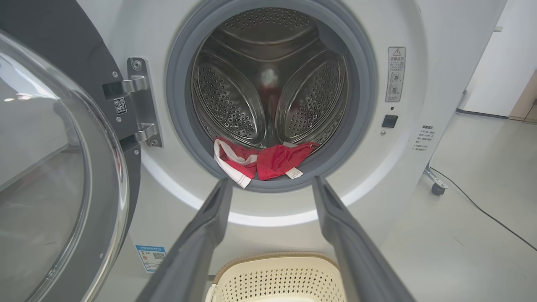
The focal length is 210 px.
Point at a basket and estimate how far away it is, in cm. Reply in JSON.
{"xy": [288, 276], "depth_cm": 42.4}
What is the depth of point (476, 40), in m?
0.249
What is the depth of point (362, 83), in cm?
29.0
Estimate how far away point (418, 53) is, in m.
0.268
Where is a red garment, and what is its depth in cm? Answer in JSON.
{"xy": [280, 157], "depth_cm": 42.2}
